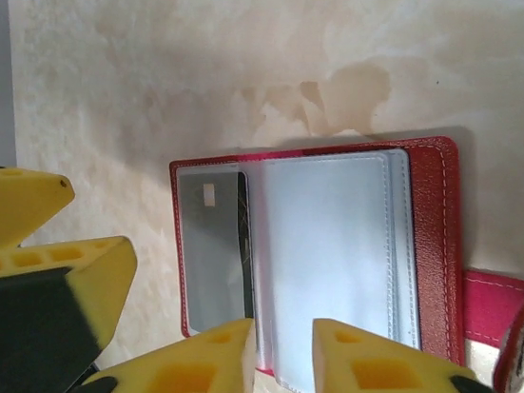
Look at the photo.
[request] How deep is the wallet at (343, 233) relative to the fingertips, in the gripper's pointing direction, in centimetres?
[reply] Roughly 4.8 cm ahead of the tips.
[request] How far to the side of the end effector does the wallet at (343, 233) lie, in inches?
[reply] Something like 0.9 in right.
